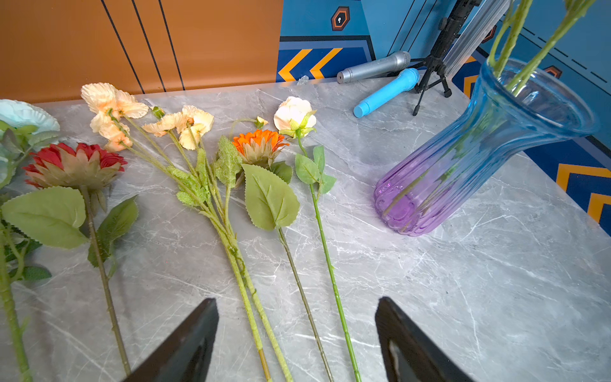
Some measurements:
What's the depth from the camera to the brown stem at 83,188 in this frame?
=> 26.1 cm
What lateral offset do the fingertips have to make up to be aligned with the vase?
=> right: 18.0 cm
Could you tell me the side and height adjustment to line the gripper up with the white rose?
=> left: 0.9 cm; up: 3.3 cm
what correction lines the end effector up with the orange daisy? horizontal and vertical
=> left: 5.5 cm; up: 0.1 cm
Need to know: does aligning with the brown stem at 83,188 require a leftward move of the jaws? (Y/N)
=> Y
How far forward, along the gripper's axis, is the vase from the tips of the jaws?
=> 12.6 cm
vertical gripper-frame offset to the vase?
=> up: 5.1 cm
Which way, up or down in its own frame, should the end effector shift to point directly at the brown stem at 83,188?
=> down
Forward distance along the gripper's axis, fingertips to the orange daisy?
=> 22.9 cm
